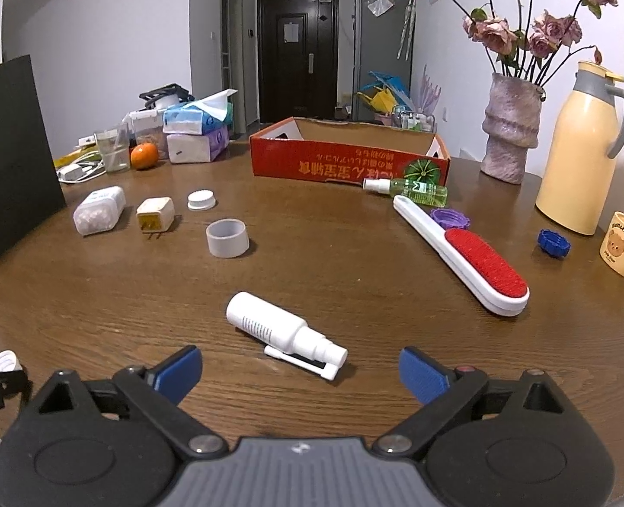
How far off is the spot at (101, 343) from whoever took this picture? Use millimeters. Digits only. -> 229
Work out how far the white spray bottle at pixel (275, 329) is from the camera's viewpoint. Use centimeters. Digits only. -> 22.3
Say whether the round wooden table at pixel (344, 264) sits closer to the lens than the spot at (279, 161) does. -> Yes.
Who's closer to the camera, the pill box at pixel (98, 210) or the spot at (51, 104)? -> pill box at pixel (98, 210)
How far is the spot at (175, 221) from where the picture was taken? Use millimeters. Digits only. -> 410
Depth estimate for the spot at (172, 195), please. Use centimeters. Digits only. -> 49.1
